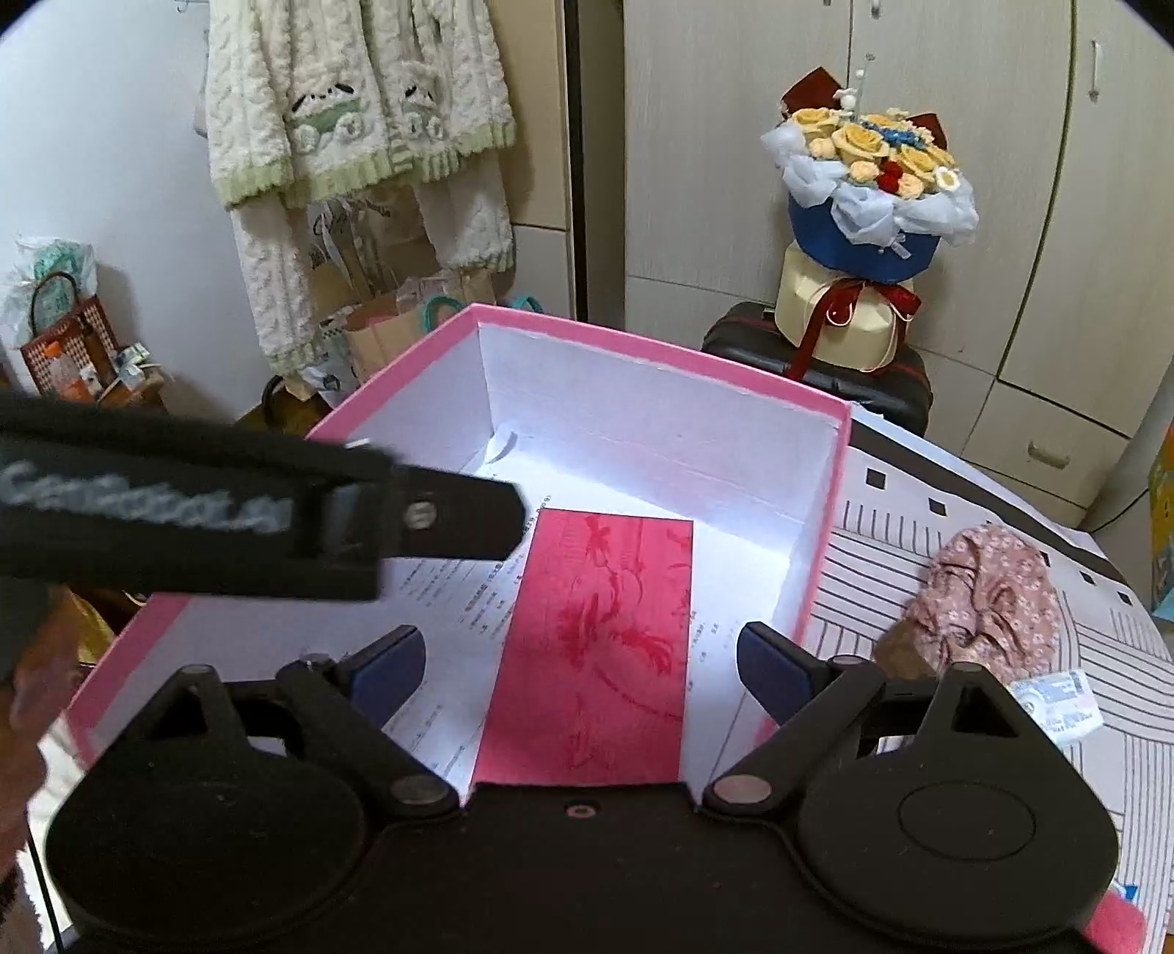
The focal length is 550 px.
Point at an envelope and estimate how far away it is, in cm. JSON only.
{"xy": [610, 632], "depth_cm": 26.7}
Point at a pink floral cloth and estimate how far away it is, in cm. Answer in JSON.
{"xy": [984, 595], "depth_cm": 22.8}
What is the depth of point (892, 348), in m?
0.628
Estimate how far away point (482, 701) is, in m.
0.246
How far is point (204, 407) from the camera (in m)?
1.234
